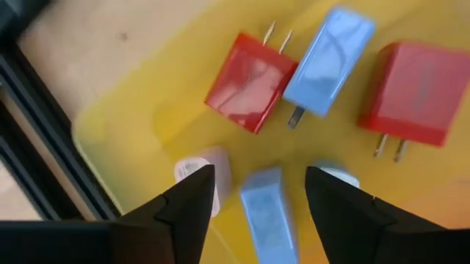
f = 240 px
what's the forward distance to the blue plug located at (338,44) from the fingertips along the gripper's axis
Approximately 4.0 cm.
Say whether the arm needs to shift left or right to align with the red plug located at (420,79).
right
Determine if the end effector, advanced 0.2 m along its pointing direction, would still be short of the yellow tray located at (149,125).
No
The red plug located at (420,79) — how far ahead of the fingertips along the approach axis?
4.3 cm.
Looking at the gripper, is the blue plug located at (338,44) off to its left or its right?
Looks like right.
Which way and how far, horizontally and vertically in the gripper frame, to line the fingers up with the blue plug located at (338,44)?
Move 4.5 cm to the right and 5.8 cm up.
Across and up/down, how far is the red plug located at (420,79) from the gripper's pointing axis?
Aligning the claw with the red plug located at (420,79) in the gripper's frame takes 9.6 cm to the right and 3.9 cm up.
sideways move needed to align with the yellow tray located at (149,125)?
Maybe 8.8 cm to the left.
